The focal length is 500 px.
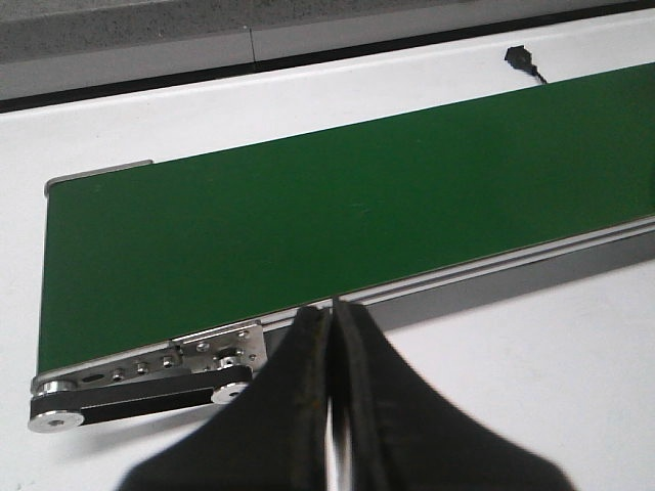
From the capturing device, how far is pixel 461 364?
0.364 meters

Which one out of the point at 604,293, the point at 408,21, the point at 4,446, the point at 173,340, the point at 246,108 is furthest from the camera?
the point at 408,21

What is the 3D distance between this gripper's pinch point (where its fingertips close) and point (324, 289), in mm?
205

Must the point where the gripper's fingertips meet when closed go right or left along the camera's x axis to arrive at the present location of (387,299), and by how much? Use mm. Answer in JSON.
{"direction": "right", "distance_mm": 39}

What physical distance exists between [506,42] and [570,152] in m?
0.257

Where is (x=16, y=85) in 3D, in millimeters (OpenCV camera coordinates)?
(-316, -141, 517)

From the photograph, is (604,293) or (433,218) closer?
(433,218)

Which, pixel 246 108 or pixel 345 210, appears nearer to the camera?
pixel 345 210

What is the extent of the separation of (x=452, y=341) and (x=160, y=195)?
0.240 meters

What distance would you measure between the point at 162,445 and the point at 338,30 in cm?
44.3

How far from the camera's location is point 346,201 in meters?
0.367

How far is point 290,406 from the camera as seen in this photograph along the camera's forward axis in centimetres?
7.1

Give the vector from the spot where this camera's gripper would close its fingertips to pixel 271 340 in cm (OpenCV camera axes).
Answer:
(-3.8, 4.5, 22.7)

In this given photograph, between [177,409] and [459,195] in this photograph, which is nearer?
[177,409]

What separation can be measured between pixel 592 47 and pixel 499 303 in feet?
1.227

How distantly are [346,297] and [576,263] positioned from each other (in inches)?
8.34

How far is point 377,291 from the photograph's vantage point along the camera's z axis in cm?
32.4

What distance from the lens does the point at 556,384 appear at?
35.6 cm

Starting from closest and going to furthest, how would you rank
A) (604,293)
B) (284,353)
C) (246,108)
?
(284,353)
(604,293)
(246,108)

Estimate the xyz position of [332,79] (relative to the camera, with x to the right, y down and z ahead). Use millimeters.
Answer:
(4, -163, 564)

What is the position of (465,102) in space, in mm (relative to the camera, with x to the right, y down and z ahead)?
(117, -104, 433)

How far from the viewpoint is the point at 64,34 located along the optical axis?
0.486 meters

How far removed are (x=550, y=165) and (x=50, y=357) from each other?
1.202ft

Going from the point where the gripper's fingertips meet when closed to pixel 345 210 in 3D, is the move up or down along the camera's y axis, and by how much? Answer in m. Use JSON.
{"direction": "up", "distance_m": 0.044}

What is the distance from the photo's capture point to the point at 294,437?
63 mm

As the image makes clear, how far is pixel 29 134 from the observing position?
50.9 cm

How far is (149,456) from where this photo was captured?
328 millimetres
